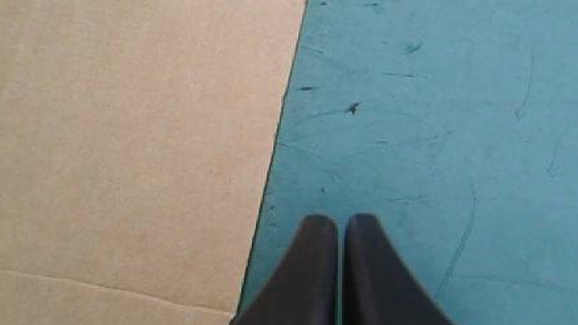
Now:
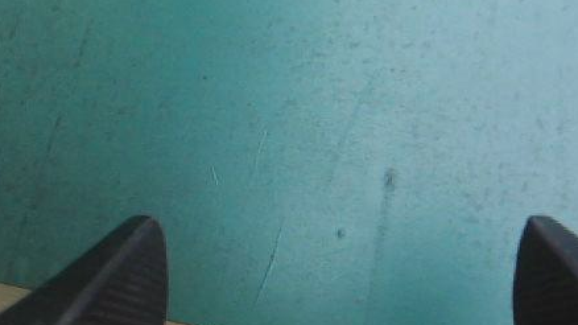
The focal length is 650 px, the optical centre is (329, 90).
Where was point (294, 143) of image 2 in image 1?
out of view
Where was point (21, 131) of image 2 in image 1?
out of view
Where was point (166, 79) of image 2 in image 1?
out of view
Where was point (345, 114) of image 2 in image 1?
out of view
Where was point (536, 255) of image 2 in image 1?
on the gripper
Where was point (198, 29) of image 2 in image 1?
out of view
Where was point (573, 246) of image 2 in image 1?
on the gripper
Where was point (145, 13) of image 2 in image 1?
out of view
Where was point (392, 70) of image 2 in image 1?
out of view
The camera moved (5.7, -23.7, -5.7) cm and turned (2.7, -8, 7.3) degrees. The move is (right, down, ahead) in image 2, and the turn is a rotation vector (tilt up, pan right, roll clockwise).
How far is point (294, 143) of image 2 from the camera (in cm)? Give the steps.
Match in image 1: out of view, so can't triangulate
Depth: about 35.5 cm
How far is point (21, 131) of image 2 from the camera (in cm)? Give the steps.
Match in image 1: out of view, so can't triangulate
Depth: about 38.3 cm
